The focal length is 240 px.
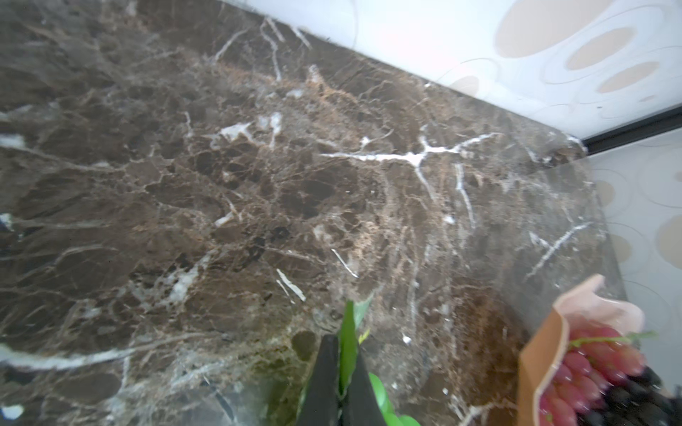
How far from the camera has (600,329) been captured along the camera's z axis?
0.805 feet

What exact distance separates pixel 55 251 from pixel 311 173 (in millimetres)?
136

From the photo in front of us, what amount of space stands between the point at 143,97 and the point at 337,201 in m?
0.131

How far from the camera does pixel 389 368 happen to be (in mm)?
177

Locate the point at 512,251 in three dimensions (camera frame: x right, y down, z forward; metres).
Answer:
(0.208, 0.044, 0.285)

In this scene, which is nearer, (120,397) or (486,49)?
(120,397)

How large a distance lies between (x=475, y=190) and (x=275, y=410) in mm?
270

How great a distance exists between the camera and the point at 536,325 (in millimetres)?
280

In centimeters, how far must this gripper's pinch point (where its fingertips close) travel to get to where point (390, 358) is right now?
10.8

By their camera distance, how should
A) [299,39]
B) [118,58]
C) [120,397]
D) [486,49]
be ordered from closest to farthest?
[120,397]
[118,58]
[299,39]
[486,49]

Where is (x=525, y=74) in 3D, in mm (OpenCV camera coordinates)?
(244, -169, 311)

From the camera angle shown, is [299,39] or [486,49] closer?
[299,39]

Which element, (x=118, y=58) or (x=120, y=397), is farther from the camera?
(x=118, y=58)

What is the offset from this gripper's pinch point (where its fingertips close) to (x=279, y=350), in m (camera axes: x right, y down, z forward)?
(-0.035, 0.027, 0.050)

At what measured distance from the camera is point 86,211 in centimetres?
11.6

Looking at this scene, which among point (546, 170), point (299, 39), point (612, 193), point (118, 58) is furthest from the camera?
point (612, 193)

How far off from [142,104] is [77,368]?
0.411 feet

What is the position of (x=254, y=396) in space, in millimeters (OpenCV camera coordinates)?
(-47, 97, 134)

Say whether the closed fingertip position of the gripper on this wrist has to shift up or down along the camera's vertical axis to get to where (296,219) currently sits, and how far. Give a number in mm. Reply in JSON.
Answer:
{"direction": "up", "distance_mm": 47}

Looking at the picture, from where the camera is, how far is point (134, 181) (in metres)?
0.126

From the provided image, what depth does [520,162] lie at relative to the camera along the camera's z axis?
0.340 metres

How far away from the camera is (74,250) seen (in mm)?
111

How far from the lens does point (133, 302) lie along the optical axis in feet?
0.385

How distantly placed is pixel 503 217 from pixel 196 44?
34.0 cm

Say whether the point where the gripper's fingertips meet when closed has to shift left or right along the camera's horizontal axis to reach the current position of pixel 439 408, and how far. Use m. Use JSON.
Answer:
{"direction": "right", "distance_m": 0.082}

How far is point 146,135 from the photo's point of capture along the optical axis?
13.3 centimetres

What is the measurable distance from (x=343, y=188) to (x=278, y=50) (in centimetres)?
11.1
